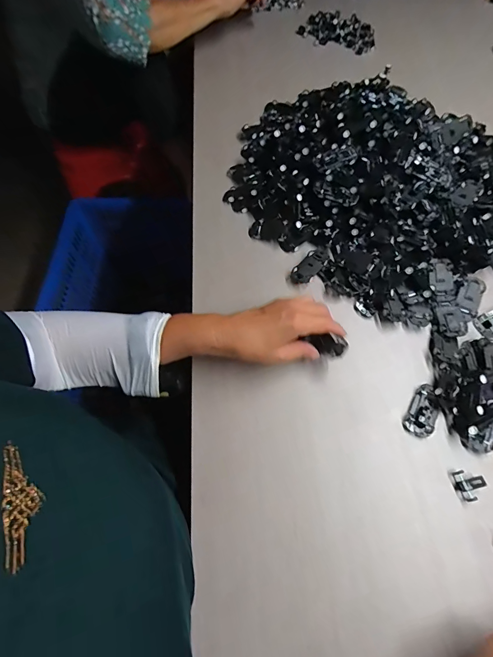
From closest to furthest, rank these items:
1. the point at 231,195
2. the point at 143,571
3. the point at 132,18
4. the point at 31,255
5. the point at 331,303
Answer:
1. the point at 143,571
2. the point at 331,303
3. the point at 231,195
4. the point at 132,18
5. the point at 31,255

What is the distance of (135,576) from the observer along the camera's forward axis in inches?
10.32

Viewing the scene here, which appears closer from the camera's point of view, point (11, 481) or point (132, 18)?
point (11, 481)

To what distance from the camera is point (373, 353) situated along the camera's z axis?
0.44m

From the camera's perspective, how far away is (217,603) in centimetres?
35.3

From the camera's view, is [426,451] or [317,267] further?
[317,267]

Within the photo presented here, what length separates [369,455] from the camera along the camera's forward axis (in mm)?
396

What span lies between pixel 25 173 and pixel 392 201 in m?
1.07

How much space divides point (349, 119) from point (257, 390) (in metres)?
0.43

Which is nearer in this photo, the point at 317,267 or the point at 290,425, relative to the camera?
the point at 290,425

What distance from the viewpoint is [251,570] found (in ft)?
1.21

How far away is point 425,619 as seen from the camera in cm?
33.9

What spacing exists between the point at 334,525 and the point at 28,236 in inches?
54.90

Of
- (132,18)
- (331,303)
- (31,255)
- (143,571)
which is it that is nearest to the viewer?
(143,571)

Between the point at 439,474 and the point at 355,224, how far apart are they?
340 mm

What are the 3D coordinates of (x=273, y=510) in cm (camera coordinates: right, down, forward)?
(3.1, 20.7, 39.1)

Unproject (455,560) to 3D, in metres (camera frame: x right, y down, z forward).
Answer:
(0.220, 0.244, 0.361)

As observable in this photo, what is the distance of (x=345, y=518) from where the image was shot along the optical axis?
14.98 inches

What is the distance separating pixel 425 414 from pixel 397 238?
235mm

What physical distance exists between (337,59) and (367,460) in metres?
0.89

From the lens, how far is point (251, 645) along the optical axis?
33.5 centimetres

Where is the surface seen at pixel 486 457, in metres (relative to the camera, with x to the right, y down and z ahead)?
(0.274, 0.148, 0.394)

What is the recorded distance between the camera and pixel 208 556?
1.220ft
